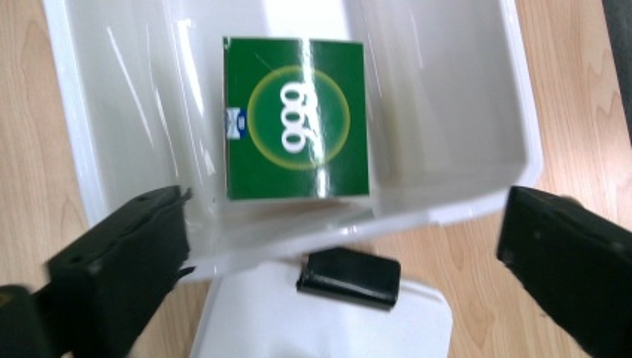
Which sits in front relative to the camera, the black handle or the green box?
the green box
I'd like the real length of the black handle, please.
6.8 cm
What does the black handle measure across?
3.4 cm
